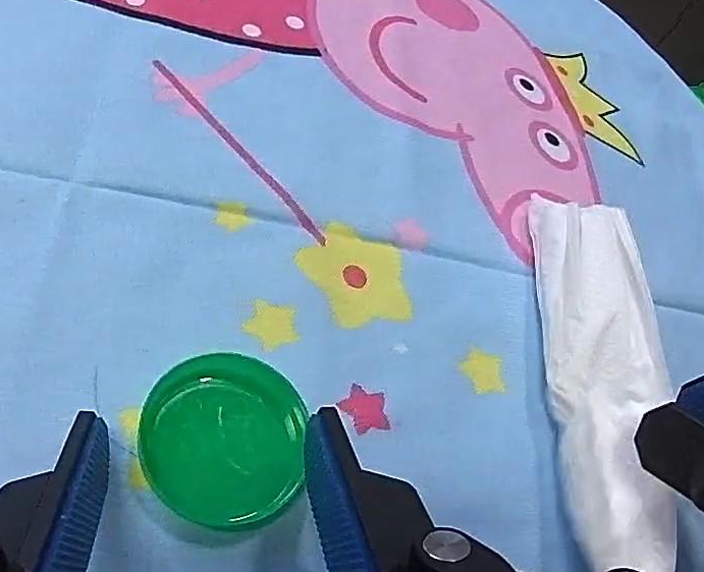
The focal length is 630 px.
(1) How far into the scene is the tissue at column 602, row 351, counting from the camera?
Solution: 16.8 cm.
(2) is the spot at column 204, row 246 closer than 8.2 cm to the camera
Solution: No.
(3) How far apart, point to point, are the round green lid at column 224, row 454 and the tissue at column 602, row 351?
Solution: 10.8 cm.
(4) Camera-to-spot at column 114, row 4 range?
Solution: 18.1 cm.
(5) How much distance separates the camera from the round green lid at column 224, row 454?
Solution: 12.7 cm.
